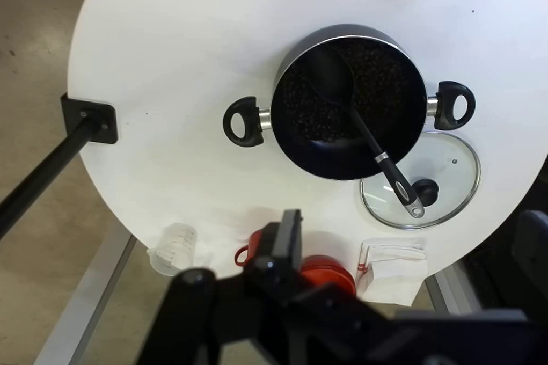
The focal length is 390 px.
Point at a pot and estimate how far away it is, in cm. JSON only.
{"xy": [336, 157], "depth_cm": 73.8}
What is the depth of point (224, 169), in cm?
76.1
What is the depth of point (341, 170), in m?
0.709
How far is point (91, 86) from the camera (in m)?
0.659
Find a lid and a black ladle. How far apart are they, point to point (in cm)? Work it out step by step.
Lid: at (438, 166), depth ≈ 78.7 cm
Black ladle: at (329, 72), depth ≈ 65.7 cm
Gap in the image plane ≈ 26.6 cm
Depth gap = 78.7 − 65.7 = 13.0 cm
Distance = √(gap in the image plane² + depth gap²) = √(26.6² + 13.0²) = 29.6 cm
